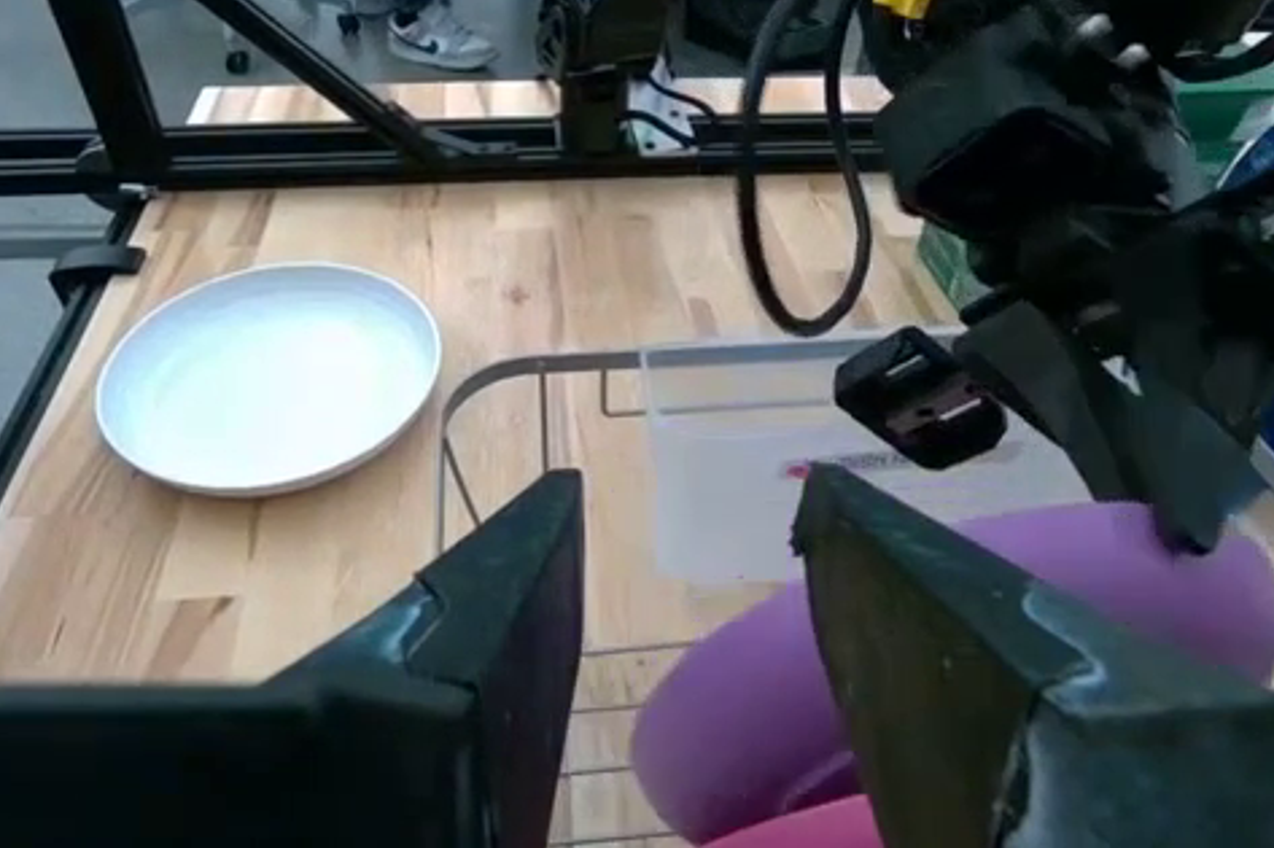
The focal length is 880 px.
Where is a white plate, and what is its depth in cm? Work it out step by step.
Location: (270, 375)
Endpoints: (102, 422), (436, 338)
Size in the image = sqrt((436 - 102)^2 + (422 - 338)^2) = 344 px
Actual size ≈ 18.9 cm
Distance = focal length * actual size / size in the image = 880 * 18.9 / 344 = 48.3 cm
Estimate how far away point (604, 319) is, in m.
0.598
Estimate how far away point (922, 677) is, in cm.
7.5
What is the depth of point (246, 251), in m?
0.638
